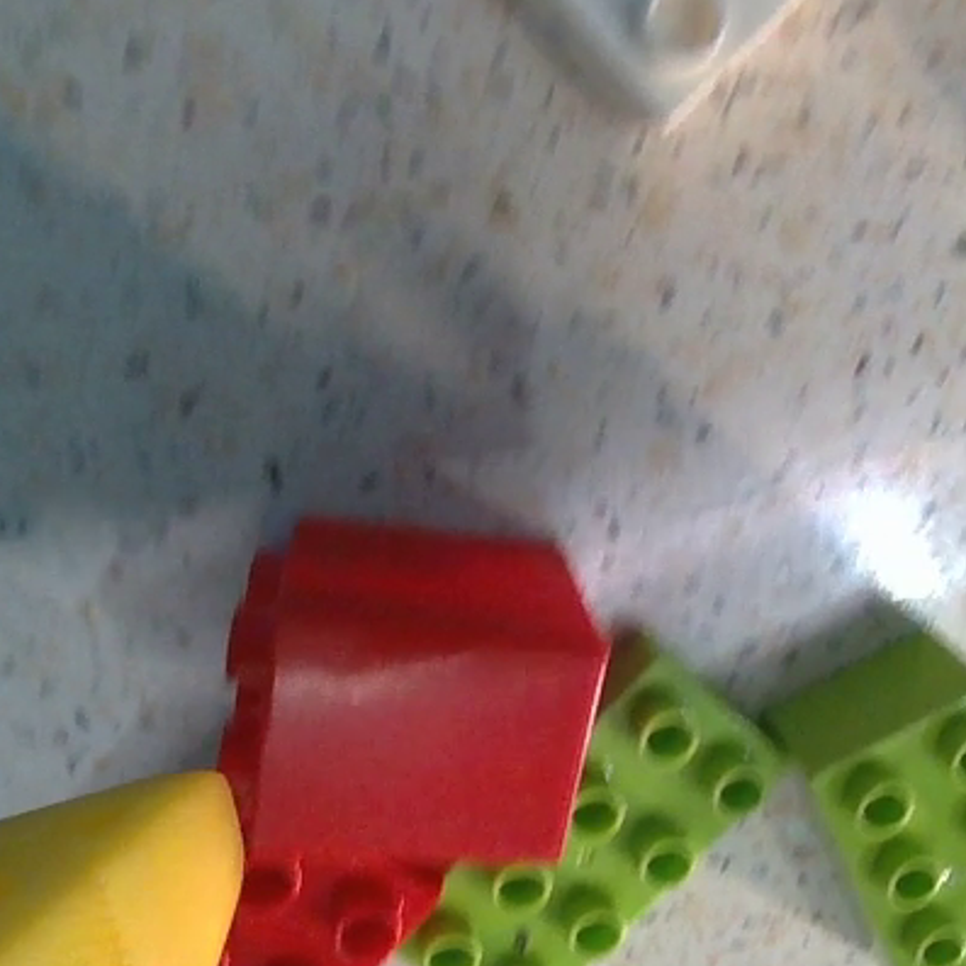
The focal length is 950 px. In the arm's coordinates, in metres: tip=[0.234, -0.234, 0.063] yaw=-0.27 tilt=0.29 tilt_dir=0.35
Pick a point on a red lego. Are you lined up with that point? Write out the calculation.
Red lego: at (422, 714)
Spot straight below the gripper: (563, 717)
Gap right in the image: about -0.016 m
Gap up in the image: about 0.003 m
Image right, in the arm's axes = (cos(yaw), sin(yaw)) = (cos(-0.27), sin(-0.27)) = (0.964, -0.267)
Image up, in the arm's axes = (-sin(yaw), cos(yaw)) = (0.267, 0.964)
Move = gap right * image right + gap up * image up = -0.016 * (0.964, -0.267) + 0.003 * (0.267, 0.964) = (-0.015, 0.007) m
Target = tip + move = (0.234, -0.234) + (-0.015, 0.007) = (0.219, -0.227) m
Length of the move = sqrt((-0.015)^2 + 0.007^2) = 0.017 m
Lined up (within 0.02 m)? 0.017 < 0.02, so yes
